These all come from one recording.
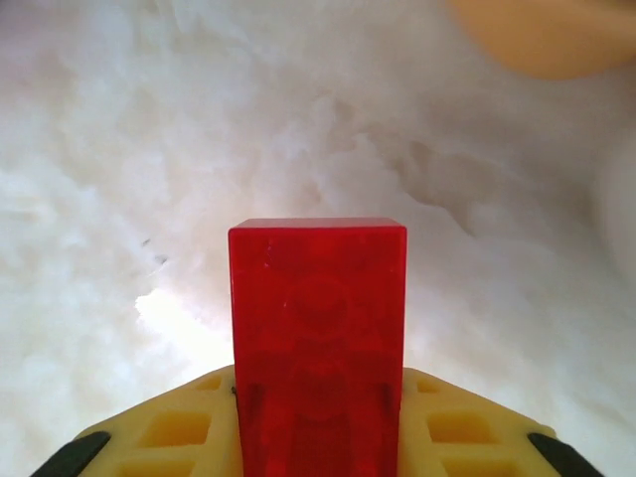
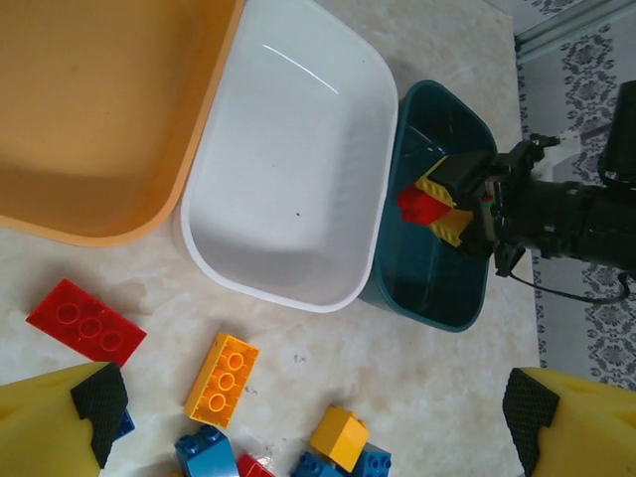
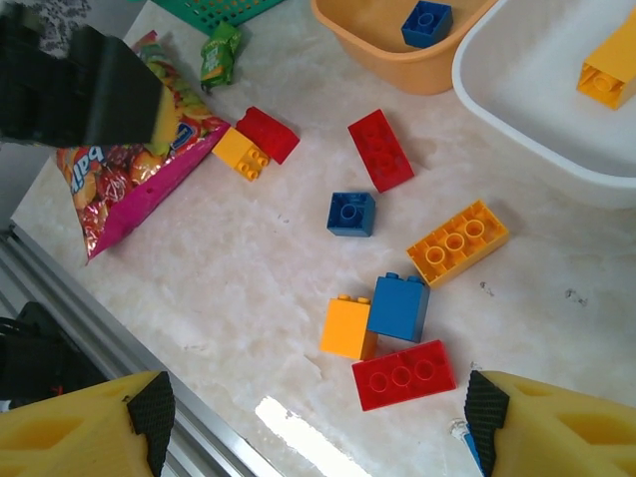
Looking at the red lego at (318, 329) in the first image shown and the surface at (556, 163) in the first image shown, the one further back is the surface at (556, 163) in the first image shown.
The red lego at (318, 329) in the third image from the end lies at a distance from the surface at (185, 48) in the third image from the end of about 149 millimetres.
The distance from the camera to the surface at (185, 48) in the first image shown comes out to 166 millimetres.
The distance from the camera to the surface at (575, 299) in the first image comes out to 158 millimetres.
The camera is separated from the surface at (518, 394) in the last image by 75 millimetres.
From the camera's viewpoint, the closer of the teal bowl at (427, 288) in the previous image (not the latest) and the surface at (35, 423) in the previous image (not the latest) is the surface at (35, 423) in the previous image (not the latest).
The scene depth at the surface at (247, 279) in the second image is 333 millimetres.
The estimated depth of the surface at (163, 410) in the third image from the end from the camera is 69 millimetres.
